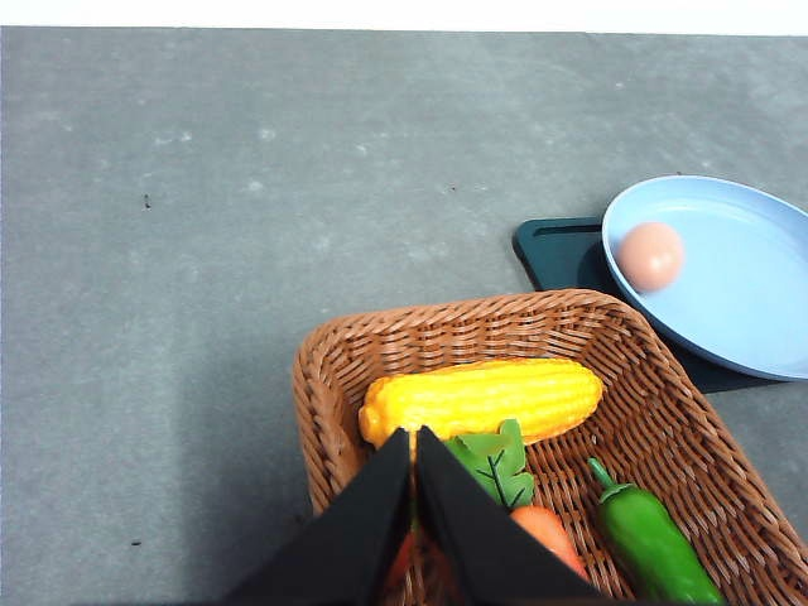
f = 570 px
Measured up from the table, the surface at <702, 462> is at 0.052 m.
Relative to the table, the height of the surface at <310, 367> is 0.068 m.
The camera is 0.292 m above the table.
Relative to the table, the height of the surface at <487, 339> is 0.046 m.
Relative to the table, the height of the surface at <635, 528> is 0.042 m.
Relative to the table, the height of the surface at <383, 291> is 0.000 m.
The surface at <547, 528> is 0.053 m above the table.
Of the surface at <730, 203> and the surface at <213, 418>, the surface at <213, 418> is lower.
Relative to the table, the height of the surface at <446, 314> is 0.065 m.
